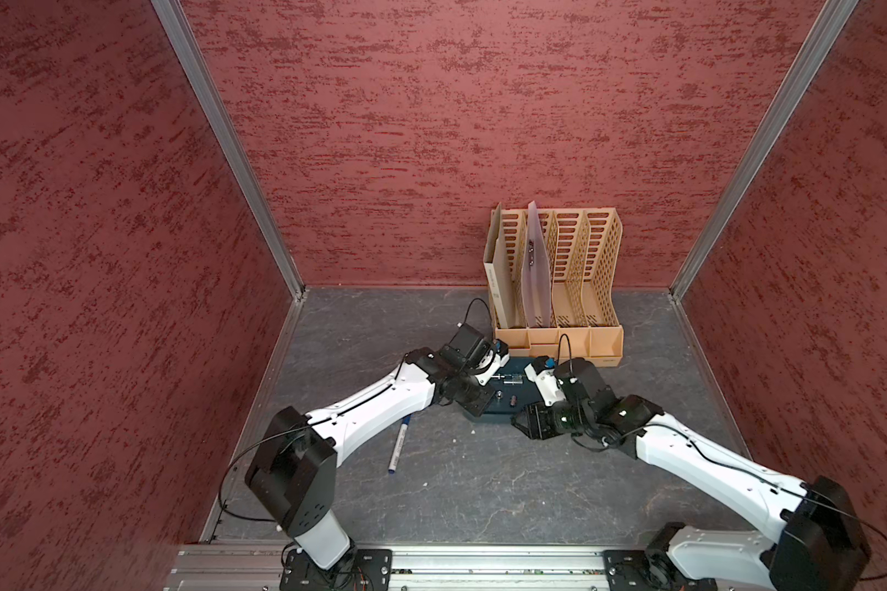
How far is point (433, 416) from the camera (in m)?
0.96
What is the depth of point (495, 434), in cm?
93.4
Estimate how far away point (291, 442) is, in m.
0.49
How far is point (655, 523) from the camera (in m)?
0.82
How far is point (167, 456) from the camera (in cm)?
73.6
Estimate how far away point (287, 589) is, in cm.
73.1
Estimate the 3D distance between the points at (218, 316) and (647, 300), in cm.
114.9
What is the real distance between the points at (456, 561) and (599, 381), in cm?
45.6
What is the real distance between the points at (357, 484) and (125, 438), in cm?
41.3
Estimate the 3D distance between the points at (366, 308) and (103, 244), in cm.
63.1
